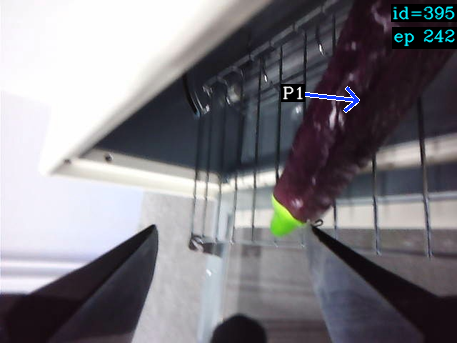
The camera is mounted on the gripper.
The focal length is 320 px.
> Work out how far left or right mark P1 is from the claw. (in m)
0.05 right
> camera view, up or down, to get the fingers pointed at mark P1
up
